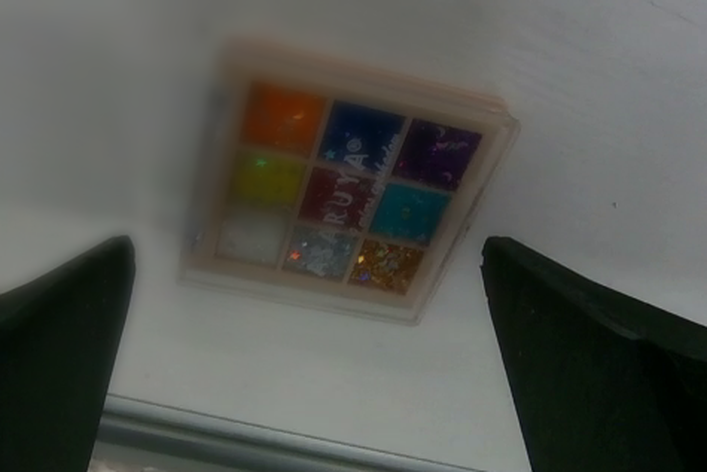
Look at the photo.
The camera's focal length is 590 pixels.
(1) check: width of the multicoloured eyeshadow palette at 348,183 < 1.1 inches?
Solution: no
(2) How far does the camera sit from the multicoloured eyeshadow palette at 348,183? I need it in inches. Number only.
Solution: 5.8
